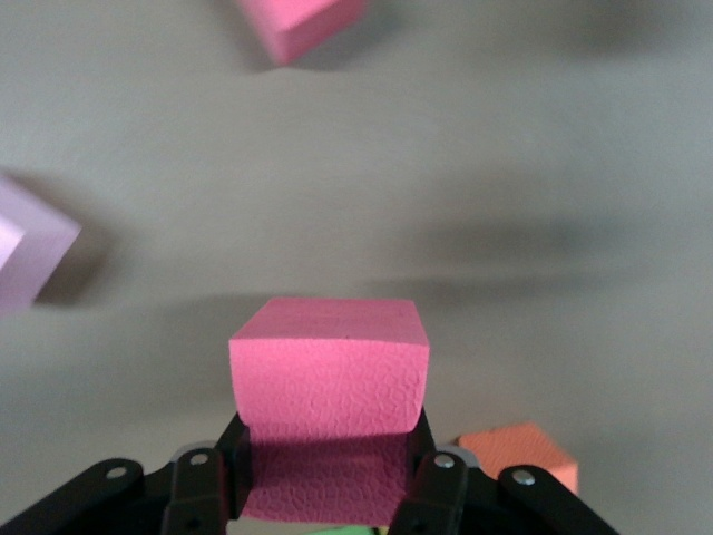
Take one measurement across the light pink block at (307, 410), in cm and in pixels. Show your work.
Physical size ≈ 5.5 cm
Opposite edges: (238, 409), (419, 413)
Apparent size = √((419 − 238)² + (413 − 409)²) = 181 px
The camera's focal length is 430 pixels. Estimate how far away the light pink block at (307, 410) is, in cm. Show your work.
Depth = focal length × physical size / apparent size = 430 × 5.5 / 181 = 13.1 cm
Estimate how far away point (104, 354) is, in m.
0.28
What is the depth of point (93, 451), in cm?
29.3
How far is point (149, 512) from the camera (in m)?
0.10
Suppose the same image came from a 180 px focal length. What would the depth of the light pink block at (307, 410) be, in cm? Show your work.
Depth = focal length × physical size / apparent size = 180 × 5.5 / 181 = 5.5 cm
